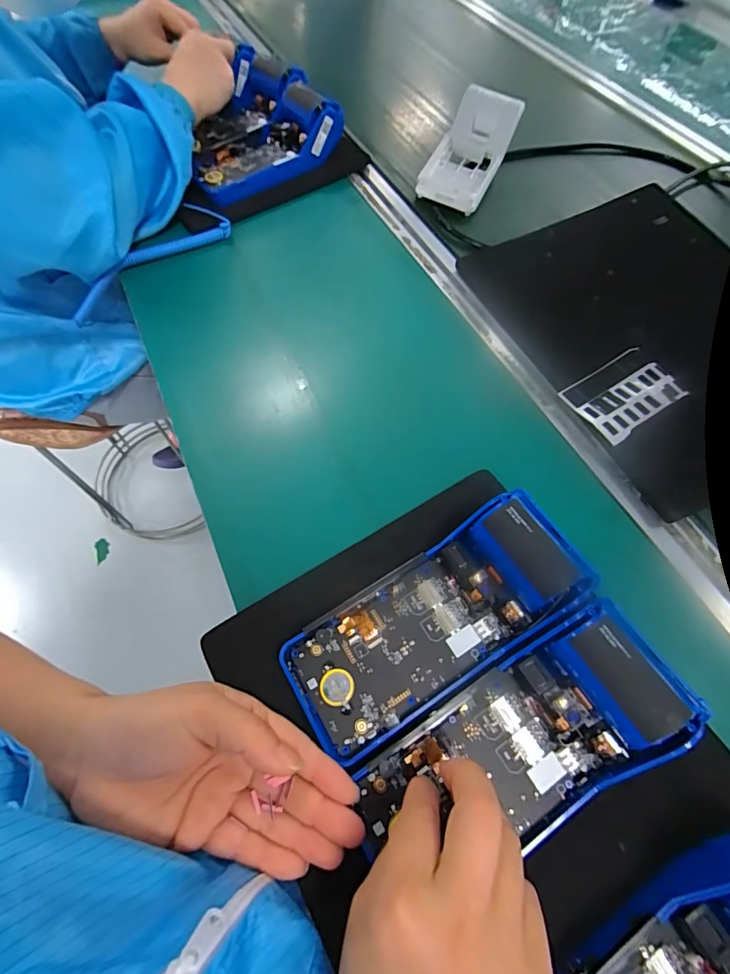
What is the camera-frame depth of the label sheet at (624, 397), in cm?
37.9
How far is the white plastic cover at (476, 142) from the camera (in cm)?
54.6
